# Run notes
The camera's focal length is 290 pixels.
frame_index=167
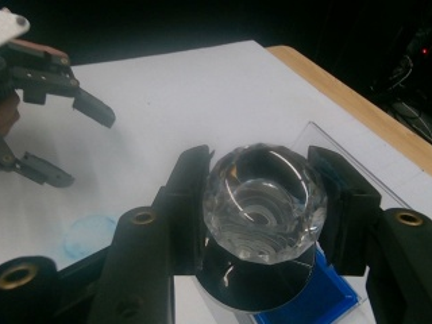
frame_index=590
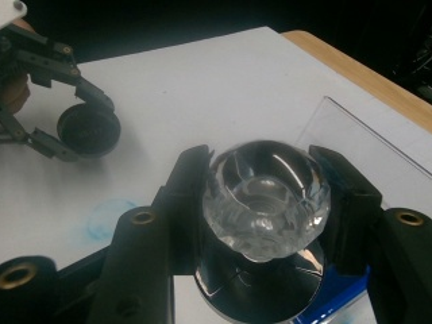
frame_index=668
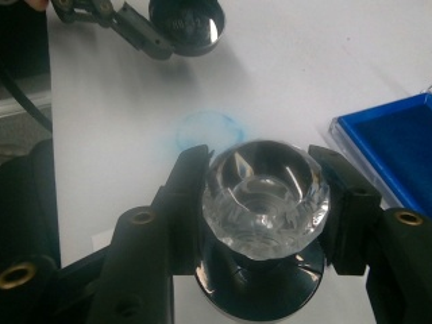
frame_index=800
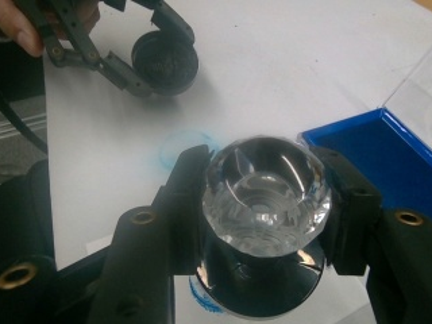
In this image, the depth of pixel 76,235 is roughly 200 millimetres.
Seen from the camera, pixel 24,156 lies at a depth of 1019 millimetres.
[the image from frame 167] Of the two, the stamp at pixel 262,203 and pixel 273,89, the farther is pixel 273,89.
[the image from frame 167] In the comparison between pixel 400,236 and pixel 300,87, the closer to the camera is pixel 400,236.
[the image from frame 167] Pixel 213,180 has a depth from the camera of 89 millimetres.
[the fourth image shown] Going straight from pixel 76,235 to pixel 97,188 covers 38 millimetres.
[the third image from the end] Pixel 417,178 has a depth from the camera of 204 millimetres.
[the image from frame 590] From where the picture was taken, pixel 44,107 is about 387 millimetres away.
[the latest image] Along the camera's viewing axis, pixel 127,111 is 274 millimetres out.
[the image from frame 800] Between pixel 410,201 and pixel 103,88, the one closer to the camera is pixel 410,201.
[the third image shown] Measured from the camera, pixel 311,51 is 272 millimetres away.
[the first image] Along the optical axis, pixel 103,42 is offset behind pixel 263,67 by 240 millimetres.
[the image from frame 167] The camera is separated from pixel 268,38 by 1280 millimetres.
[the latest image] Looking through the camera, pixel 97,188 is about 223 millimetres away.
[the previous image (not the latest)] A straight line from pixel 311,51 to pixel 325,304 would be 220 millimetres long.
